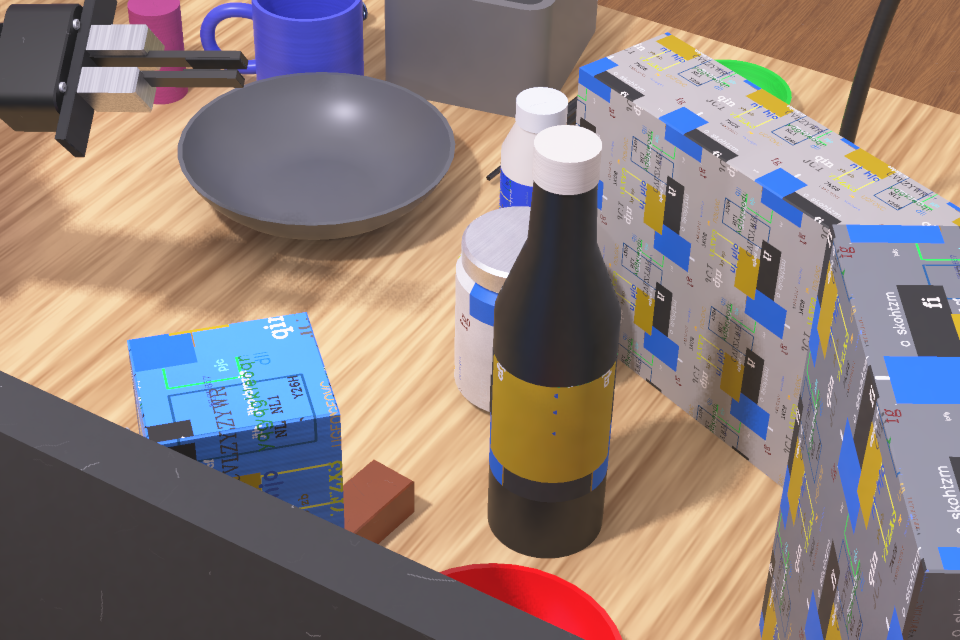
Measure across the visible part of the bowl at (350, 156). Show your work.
True size ≈ 17.1 cm
Edges: (178, 156), (453, 156)
Apparent size = 453 - 178 = 275 px
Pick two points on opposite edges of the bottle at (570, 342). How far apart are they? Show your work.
True size ≈ 5.9 cm
Edges: (493, 339), (618, 344)
Apparent size = √((618 - 493)² + (344 - 339)²) = 125 px
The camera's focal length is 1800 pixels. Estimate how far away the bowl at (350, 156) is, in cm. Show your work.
Distance = focal length · true size / apparent size = 1800 · 17.1 / 275 = 111.9 cm
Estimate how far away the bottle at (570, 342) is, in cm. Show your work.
Distance = focal length · true size / apparent size = 1800 · 5.9 / 125 = 85.0 cm
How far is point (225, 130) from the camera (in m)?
1.170
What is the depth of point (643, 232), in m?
0.968
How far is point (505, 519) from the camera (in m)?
0.908
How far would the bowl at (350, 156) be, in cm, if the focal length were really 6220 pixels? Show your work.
Distance = focal length · true size / apparent size = 6220 · 17.1 / 275 = 386.8 cm
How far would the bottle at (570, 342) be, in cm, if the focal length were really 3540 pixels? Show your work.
Distance = focal length · true size / apparent size = 3540 · 5.9 / 125 = 167.1 cm
